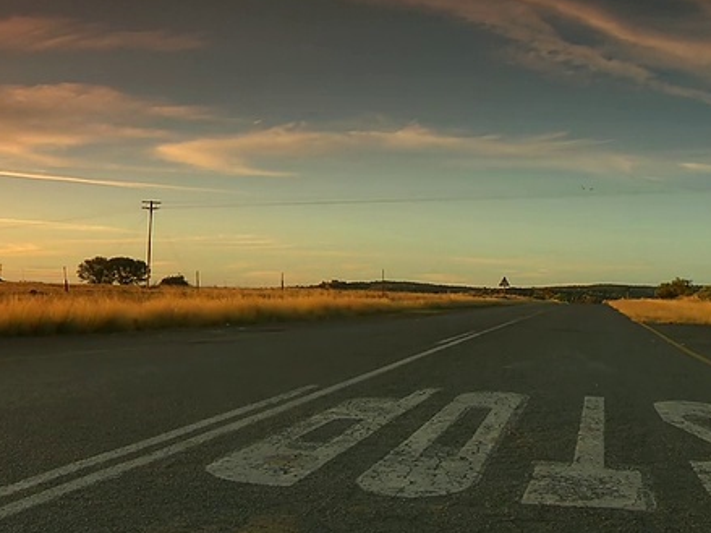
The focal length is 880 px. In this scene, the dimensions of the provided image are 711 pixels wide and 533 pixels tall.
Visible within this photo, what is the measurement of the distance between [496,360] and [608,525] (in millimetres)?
11235

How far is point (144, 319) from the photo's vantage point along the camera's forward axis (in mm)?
29427

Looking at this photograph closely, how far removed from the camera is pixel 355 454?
694 cm

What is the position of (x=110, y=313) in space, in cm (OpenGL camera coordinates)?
(-771, -149, -2802)

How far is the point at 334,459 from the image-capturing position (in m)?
6.75

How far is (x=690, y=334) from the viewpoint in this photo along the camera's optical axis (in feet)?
93.9

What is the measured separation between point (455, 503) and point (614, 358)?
12508 millimetres

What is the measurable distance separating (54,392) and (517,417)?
549 cm

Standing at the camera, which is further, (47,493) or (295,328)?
(295,328)

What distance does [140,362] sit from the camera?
15.1 metres

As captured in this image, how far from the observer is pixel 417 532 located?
483 centimetres

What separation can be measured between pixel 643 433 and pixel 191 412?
4500 mm

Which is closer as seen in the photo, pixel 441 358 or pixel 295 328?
pixel 441 358

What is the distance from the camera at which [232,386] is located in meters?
11.4

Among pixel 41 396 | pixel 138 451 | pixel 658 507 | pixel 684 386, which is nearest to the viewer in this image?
pixel 658 507

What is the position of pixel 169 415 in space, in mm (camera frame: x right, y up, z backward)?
(-1861, -1493, -8855)

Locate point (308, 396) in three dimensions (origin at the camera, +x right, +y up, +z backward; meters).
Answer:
(-0.56, -1.54, -10.45)

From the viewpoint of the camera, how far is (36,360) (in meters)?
15.2

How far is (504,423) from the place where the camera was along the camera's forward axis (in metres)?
8.55

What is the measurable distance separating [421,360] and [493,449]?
28.4 feet

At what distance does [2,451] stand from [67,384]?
181 inches

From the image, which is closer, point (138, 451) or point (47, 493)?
point (47, 493)

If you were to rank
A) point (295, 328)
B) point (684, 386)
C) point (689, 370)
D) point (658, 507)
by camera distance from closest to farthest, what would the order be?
point (658, 507)
point (684, 386)
point (689, 370)
point (295, 328)
